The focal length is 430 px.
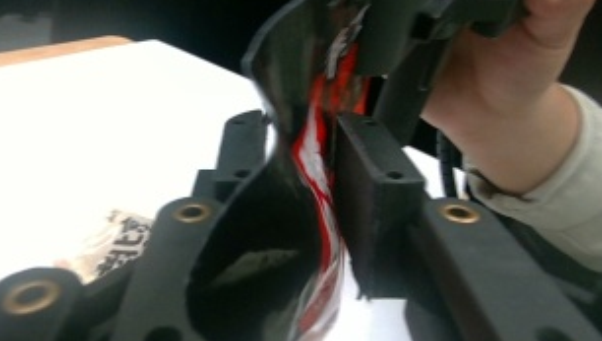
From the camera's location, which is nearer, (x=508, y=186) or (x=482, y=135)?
(x=482, y=135)

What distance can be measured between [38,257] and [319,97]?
0.809 feet

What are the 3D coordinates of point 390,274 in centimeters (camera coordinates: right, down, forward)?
(1.7, 2.0, 8.5)

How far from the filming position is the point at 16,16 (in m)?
2.222

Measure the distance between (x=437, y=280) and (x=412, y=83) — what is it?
16.1 centimetres

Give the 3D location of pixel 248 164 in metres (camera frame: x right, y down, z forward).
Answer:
(-0.011, -0.001, 0.088)

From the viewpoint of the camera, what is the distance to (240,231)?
73mm

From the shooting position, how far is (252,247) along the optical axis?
0.076 meters

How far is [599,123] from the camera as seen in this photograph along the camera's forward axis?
10.74 inches

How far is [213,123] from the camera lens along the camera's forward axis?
0.483 m

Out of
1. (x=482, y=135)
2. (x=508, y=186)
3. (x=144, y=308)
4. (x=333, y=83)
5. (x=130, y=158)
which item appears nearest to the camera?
(x=144, y=308)

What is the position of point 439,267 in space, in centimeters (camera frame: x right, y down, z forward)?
(2.2, 1.5, 6.9)

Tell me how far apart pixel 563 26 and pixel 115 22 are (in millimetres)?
1437

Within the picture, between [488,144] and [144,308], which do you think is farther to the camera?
[488,144]

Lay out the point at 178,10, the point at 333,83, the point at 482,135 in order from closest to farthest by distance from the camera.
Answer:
the point at 333,83 < the point at 482,135 < the point at 178,10

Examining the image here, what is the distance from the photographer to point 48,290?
0.191ft

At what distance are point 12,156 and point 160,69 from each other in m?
0.274

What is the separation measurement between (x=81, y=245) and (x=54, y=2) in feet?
4.758

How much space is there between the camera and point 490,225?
0.074m

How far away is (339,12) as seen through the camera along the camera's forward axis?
97 mm

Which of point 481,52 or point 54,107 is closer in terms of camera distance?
point 481,52

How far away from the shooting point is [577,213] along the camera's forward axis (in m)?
0.289

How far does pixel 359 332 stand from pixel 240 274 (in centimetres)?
23.9
